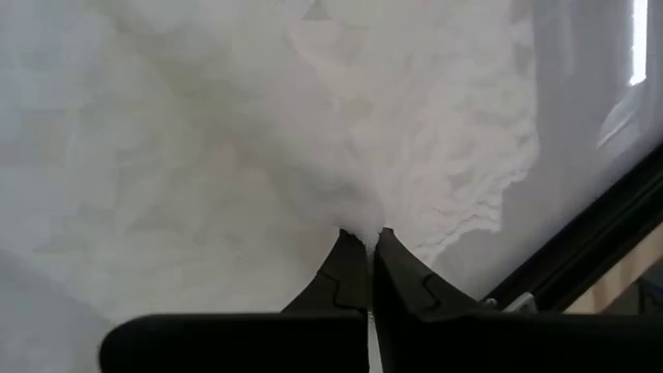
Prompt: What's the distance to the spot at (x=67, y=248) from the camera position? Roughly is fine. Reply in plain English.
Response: The distance from the camera to the spot at (x=67, y=248) is 123 mm.

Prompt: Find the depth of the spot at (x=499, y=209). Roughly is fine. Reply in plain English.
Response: The distance from the camera to the spot at (x=499, y=209) is 222 mm.

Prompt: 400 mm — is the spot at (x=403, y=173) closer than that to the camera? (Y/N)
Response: Y.

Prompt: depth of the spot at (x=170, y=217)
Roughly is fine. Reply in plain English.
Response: The spot at (x=170, y=217) sits 135 mm from the camera.

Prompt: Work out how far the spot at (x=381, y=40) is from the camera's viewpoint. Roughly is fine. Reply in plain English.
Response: The spot at (x=381, y=40) is at a depth of 144 mm.

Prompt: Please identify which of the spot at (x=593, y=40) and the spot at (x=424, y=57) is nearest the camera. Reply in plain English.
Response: In the comparison between the spot at (x=593, y=40) and the spot at (x=424, y=57), the closer to the camera is the spot at (x=424, y=57).

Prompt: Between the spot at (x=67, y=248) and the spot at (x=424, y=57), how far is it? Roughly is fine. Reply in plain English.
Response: The straight-line distance between the spot at (x=424, y=57) and the spot at (x=67, y=248) is 167 mm.

